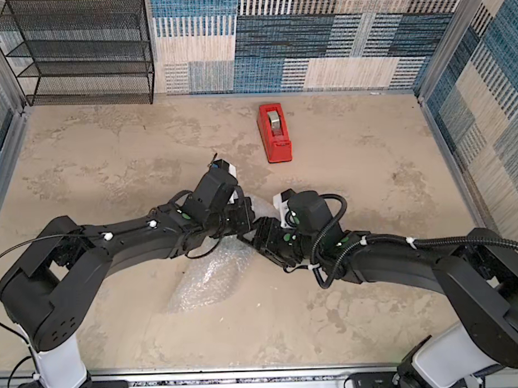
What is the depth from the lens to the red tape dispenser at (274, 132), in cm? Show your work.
True size ≈ 16.5 cm
Opposite edges: (266, 102), (282, 163)
Apparent size = √((282 - 266)² + (163 - 102)²) = 63 px
Focal length ≈ 420 px
Depth = focal length · true size / apparent size = 420 · 16.5 / 63 = 110.0 cm
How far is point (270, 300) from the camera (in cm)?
86.4
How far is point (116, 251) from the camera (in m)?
0.522
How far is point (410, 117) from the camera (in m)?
1.180
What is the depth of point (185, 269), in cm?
87.6
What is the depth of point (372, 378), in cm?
76.7
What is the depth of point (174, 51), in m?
1.149
